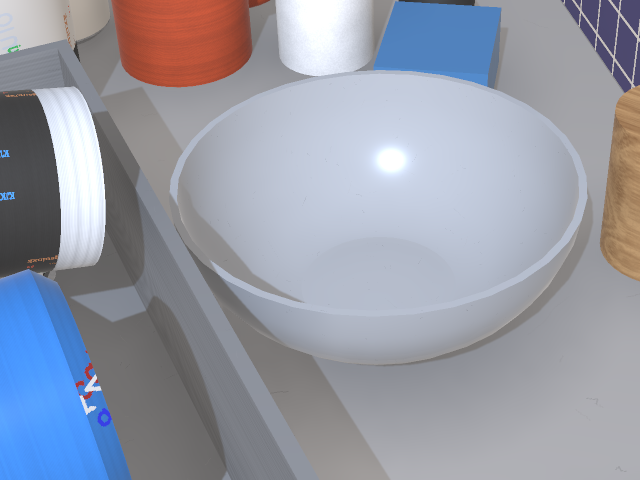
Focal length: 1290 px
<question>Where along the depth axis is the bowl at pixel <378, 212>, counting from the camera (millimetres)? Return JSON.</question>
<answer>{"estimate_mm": 553}</answer>
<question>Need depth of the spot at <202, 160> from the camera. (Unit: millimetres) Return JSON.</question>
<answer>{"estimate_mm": 516}</answer>
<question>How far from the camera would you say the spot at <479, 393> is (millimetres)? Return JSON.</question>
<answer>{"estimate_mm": 476}</answer>
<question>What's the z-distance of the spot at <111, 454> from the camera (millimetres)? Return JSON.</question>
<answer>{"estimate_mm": 336}</answer>
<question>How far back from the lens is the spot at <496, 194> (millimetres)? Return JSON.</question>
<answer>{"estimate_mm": 535}</answer>
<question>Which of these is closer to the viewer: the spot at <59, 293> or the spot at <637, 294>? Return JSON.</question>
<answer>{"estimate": "spot at <59, 293>"}</answer>
